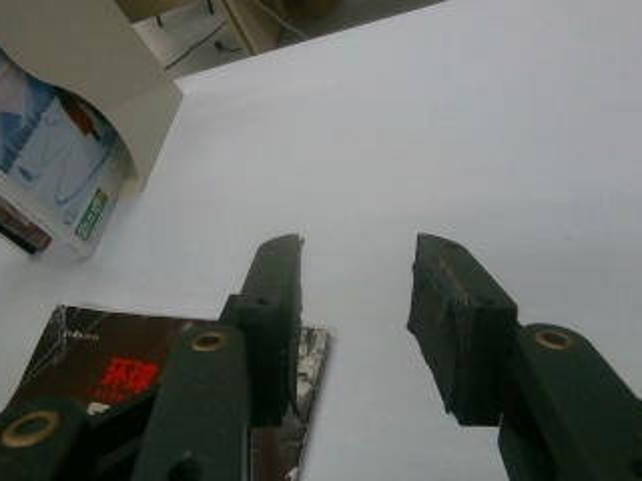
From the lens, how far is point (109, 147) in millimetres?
371

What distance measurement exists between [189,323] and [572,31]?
1.034ft

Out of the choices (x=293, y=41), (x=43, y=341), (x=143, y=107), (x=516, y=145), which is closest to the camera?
(x=516, y=145)

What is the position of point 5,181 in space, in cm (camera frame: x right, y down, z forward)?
(-20.8, -3.9, 28.3)

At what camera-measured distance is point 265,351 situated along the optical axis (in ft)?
0.25

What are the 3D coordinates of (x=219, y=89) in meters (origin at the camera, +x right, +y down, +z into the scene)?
(-0.100, -0.150, 0.430)

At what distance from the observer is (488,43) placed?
31.6 centimetres

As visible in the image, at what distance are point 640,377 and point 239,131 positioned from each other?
1.040 ft

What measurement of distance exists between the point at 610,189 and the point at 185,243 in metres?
0.26

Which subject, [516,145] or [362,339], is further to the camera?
[516,145]

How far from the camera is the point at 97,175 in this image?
357mm

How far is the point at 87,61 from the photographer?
33.6 cm

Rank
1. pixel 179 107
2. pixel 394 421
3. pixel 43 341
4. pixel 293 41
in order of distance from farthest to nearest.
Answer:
1. pixel 293 41
2. pixel 179 107
3. pixel 43 341
4. pixel 394 421

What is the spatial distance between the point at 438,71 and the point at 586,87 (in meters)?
0.10

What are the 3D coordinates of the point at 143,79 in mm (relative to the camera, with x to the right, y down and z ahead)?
(-162, -147, 395)

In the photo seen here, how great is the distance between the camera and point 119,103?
14.24 inches

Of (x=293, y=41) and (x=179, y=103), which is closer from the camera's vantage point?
(x=179, y=103)

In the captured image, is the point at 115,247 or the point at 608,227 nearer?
the point at 608,227

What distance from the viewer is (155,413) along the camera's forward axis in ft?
0.18

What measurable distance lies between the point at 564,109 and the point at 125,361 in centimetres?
30.2

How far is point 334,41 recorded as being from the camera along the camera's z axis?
1.313ft

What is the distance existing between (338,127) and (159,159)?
17.4 centimetres

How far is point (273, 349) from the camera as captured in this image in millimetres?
75
